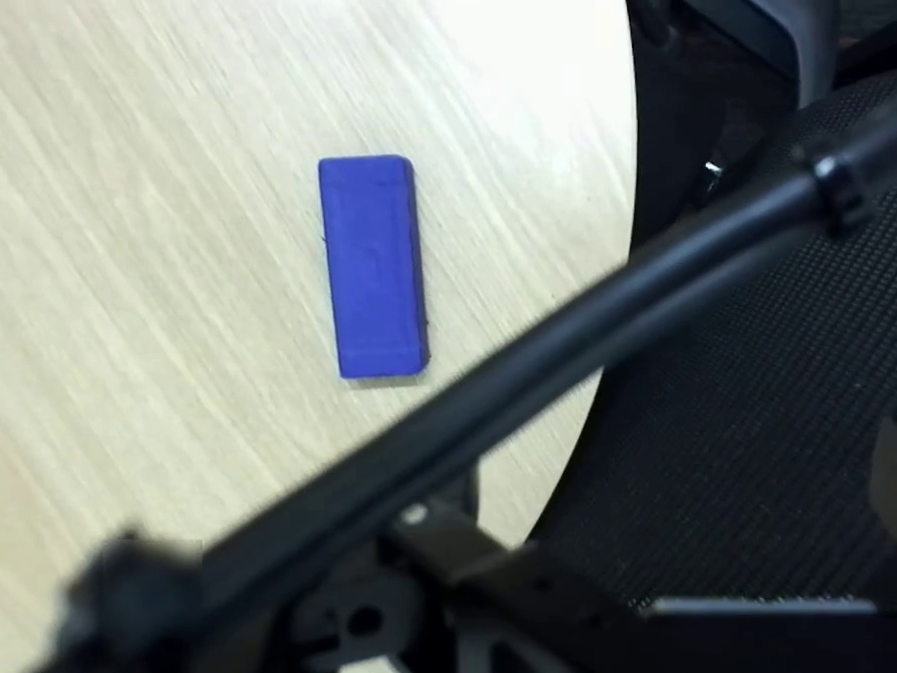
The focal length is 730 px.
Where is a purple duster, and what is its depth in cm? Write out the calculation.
Position in the image: (374, 266)
Endpoints: (364, 157), (383, 377)
Span in the image = √((383 − 364)² + (377 − 157)²) = 221 px
Real span ≈ 12.5 cm
Depth = focal length × real span ÷ span in the image = 730 × 12.5 ÷ 221 = 41.3 cm
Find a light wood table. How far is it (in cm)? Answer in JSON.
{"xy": [142, 300], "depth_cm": 43.8}
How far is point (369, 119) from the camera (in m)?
0.425
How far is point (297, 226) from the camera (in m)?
0.434
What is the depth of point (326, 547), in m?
0.078
